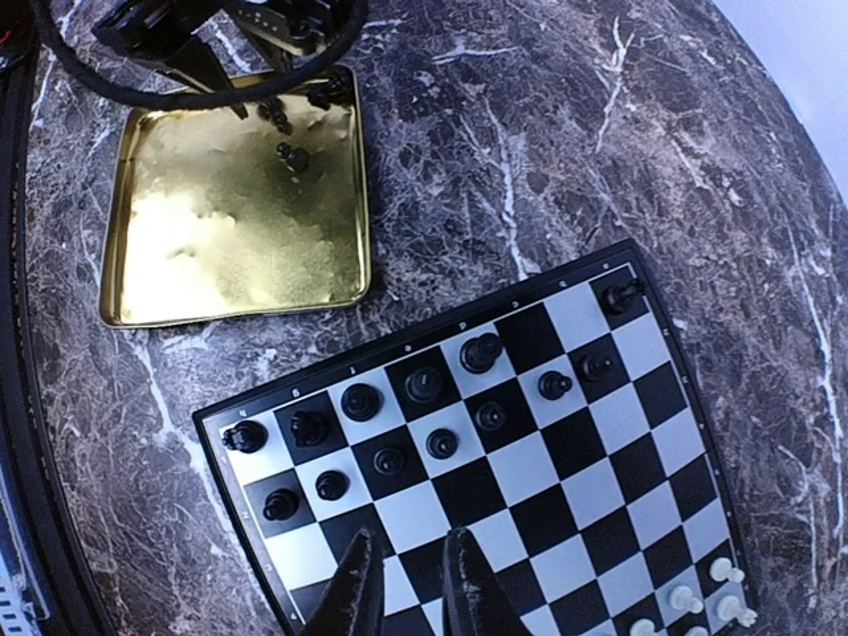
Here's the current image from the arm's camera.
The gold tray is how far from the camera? 263 mm.
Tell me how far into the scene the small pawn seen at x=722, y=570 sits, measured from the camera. 209 mm.
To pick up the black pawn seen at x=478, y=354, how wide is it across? 23 mm.
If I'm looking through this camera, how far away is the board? 224 mm.
